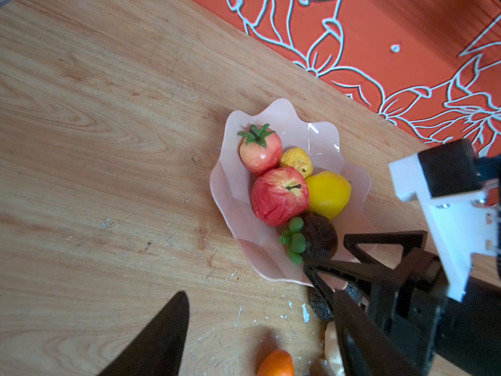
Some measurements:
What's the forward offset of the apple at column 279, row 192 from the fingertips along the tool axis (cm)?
about 15.6 cm
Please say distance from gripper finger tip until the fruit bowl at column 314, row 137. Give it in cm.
about 29.9 cm
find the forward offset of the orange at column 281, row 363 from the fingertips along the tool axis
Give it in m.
about 0.050 m
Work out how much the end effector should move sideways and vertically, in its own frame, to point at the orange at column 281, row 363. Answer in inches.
right 0.9 in / down 6.4 in
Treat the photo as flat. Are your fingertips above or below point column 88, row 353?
above
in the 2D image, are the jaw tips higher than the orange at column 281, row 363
yes
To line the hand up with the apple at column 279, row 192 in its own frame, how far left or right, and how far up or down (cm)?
right 2.5 cm / down 3.5 cm
